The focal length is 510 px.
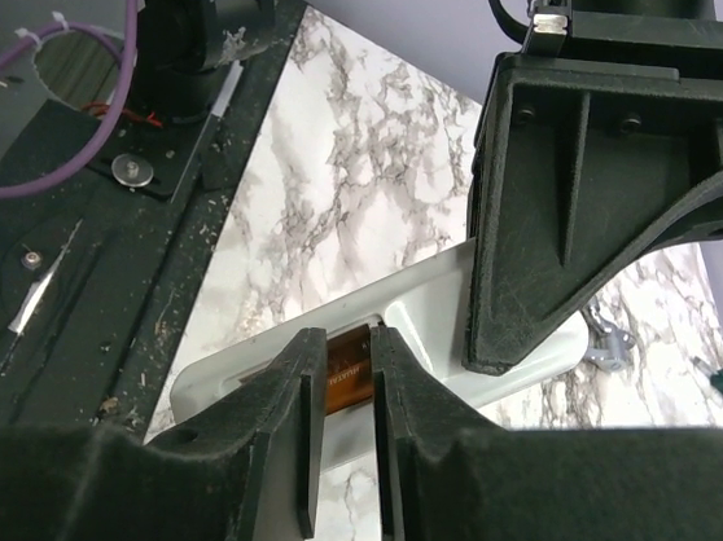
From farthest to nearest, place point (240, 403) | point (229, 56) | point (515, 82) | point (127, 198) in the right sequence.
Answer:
1. point (127, 198)
2. point (229, 56)
3. point (515, 82)
4. point (240, 403)

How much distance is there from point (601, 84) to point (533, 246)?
0.048m

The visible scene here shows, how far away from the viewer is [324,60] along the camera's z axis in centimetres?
57.6

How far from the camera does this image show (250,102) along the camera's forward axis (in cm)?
50.5

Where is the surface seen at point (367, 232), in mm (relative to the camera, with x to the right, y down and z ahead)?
(6, -37, 492)

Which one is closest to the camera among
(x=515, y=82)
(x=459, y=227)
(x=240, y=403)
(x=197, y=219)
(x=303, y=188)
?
(x=240, y=403)

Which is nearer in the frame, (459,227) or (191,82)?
(191,82)

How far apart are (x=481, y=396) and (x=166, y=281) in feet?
0.983

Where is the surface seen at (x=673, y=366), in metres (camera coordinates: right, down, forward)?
(0.393, 0.122, 0.630)

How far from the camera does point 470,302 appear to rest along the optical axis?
0.141 m

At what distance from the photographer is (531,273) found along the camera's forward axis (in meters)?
0.140

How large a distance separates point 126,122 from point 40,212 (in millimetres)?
105

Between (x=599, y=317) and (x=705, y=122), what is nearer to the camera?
(x=705, y=122)

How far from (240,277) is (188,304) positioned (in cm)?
4.7

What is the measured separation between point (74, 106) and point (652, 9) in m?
0.408

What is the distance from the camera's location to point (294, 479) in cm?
10.0

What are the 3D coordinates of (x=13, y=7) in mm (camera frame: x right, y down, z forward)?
(-282, -214, 413)

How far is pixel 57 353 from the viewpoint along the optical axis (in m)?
0.326

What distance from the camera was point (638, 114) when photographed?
14.2 centimetres

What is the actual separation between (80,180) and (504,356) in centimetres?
35.9

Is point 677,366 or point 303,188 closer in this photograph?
point 303,188

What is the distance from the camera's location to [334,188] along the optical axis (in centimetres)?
49.7

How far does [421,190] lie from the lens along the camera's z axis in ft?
1.815
